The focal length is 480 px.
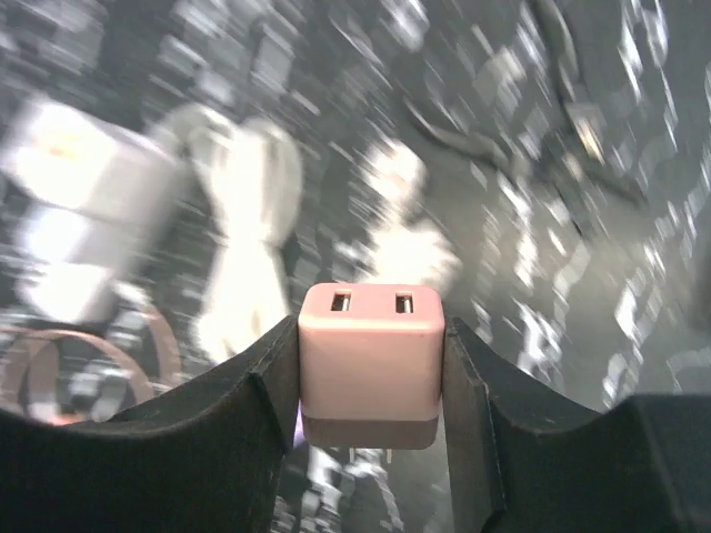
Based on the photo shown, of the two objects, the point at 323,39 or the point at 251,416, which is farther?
the point at 323,39

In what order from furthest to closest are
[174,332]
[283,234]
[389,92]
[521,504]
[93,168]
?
[174,332], [283,234], [389,92], [93,168], [521,504]

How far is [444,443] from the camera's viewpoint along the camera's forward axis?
327 millimetres

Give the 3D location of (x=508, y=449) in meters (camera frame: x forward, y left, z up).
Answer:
(0.061, -0.020, -0.024)

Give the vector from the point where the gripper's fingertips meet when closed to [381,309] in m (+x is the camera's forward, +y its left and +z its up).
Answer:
(-0.016, -0.002, 0.007)

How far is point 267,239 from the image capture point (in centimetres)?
35.3

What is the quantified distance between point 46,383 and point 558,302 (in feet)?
1.393

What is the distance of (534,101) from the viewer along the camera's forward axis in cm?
31.4

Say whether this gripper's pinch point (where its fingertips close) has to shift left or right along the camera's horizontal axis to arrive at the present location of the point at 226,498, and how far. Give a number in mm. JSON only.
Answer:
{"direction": "left", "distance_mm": 26}

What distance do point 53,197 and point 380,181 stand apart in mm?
207

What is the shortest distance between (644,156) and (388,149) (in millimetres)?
167

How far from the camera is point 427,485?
0.330 m

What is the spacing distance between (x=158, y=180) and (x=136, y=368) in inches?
6.04

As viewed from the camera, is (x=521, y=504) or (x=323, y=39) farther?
(x=323, y=39)

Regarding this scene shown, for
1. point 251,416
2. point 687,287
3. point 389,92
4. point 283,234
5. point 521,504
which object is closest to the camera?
point 521,504

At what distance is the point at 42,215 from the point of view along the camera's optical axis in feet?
1.127

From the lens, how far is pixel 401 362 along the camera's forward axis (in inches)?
5.07

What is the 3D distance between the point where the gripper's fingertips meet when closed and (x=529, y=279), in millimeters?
197

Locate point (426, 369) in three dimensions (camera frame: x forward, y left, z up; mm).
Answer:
(129, -19, -28)

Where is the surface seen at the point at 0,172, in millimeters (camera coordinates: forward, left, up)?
(454, 314, 83)

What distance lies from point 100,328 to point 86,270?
0.195 feet

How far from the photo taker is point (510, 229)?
1.040 ft

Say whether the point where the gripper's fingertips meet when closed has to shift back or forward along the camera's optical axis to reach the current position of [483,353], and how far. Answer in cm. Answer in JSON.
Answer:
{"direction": "back", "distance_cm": 4.3}

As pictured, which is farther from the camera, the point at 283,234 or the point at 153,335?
the point at 153,335

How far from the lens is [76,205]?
328 mm

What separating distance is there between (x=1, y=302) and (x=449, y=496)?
0.416m

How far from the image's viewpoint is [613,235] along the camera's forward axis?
11.67 inches
